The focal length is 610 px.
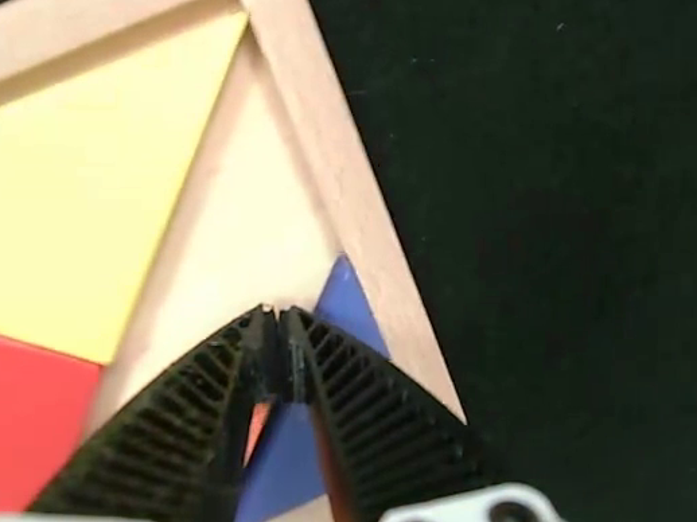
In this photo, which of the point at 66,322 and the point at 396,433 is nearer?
the point at 396,433

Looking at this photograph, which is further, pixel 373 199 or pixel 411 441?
pixel 373 199

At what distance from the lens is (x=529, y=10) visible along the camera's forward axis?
124mm

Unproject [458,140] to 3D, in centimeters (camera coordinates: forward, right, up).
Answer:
(12.8, 2.3, 2.5)

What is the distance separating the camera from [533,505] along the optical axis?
0.079 meters

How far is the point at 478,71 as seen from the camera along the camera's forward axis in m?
0.125

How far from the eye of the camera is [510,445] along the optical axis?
15.5 centimetres

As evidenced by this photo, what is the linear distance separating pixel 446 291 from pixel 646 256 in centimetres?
4.9

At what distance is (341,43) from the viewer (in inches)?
4.62

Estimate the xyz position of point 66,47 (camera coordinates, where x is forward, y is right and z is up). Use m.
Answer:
(0.108, -0.051, 0.038)

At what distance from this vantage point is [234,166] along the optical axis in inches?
4.85

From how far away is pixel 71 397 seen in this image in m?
0.127

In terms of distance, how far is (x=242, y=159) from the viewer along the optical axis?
0.123 meters

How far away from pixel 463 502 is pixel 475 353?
0.225 feet

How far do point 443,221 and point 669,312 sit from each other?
64 mm

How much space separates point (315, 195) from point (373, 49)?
3.2cm

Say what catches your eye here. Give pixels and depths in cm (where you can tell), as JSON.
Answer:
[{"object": "square wooden tray", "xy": [357, 199], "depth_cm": 12.6}, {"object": "blue triangle", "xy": [338, 322]}]

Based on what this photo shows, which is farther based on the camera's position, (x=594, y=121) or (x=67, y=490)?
(x=594, y=121)
